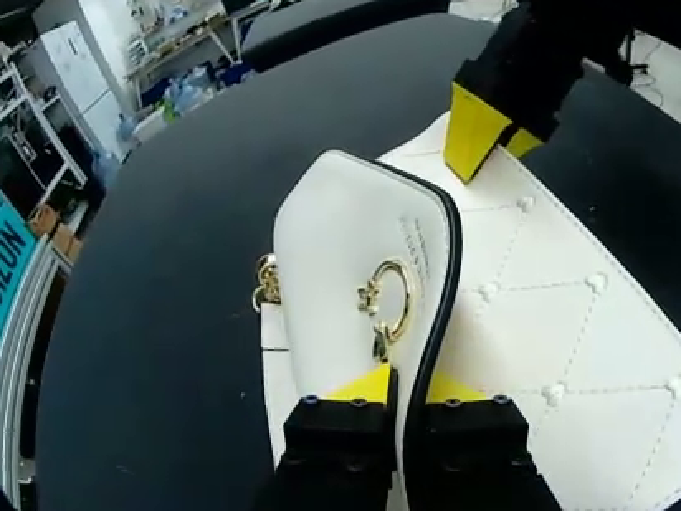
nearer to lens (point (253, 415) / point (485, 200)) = Point (485, 200)
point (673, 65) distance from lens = 132.8 centimeters
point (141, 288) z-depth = 28.8 centimeters
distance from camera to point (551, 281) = 10.7 centimeters
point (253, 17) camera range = 361.8 centimeters
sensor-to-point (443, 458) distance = 6.9 centimeters
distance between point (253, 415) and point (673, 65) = 297.7 centimeters
